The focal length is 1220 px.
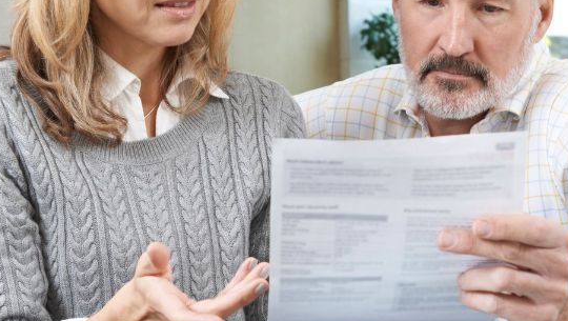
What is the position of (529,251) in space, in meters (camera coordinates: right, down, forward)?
(0.21, 0.08, 1.07)

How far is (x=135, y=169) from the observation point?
1.47 m

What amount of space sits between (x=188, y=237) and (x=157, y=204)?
0.06 metres

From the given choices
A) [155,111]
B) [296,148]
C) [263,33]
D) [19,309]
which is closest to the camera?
[296,148]

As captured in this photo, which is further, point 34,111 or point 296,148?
point 34,111

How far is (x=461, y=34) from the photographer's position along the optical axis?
171 cm

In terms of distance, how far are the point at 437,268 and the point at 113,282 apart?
1.60 feet

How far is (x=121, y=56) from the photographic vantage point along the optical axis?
156 cm

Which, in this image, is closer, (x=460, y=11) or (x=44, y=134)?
(x=44, y=134)

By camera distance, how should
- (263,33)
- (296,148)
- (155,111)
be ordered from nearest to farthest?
(296,148)
(155,111)
(263,33)

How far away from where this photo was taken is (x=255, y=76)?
1.69 meters

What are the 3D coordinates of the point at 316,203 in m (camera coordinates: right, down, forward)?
(0.03, 0.04, 1.01)

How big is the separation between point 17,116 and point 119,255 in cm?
20

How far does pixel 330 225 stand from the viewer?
102 centimetres

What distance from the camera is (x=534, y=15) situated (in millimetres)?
1749

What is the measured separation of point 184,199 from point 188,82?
177 mm

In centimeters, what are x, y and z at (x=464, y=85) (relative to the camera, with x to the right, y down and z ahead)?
(25, -10, 171)

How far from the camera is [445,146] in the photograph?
3.22 ft

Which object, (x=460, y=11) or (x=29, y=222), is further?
(x=460, y=11)

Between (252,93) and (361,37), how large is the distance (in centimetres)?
302

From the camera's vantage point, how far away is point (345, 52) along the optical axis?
4.65 metres

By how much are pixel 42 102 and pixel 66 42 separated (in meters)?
0.08

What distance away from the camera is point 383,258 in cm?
104
